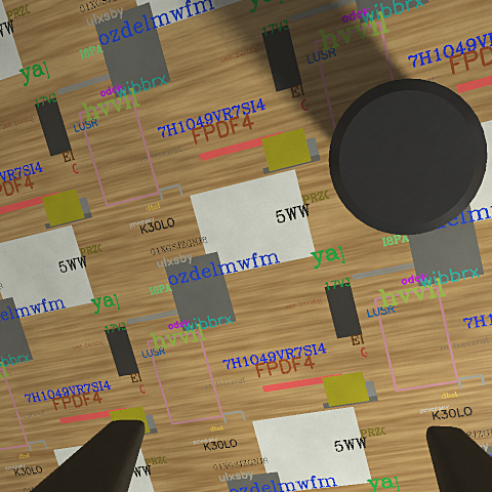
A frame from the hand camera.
Are you pointing at point (x=223, y=140) closely enough that the miss is under 2 cm? Answer yes or no. no
Robot self-check: advance 10 cm in gripper direction; still short of point (x=223, y=140)? Answer yes or no. yes
In the approach direction, what's the distance between the fingertips and the can near (x=408, y=157)? approximately 10.5 cm
At what distance from the camera does point (x=485, y=327) appear? approximately 32.9 cm
Tell me how much farther the gripper must advance to line up with point (x=29, y=424). approximately 22.6 cm
Which way is the can near (x=408, y=157) from the fingertips, left or right, and how far? 4.0 cm right
What's the horizontal offset of point (x=485, y=327) from the tool tip in this view? 11.4 cm right
by how far is the can near (x=408, y=157) above or below the gripper axis in the wrist cam image 1.9 cm up
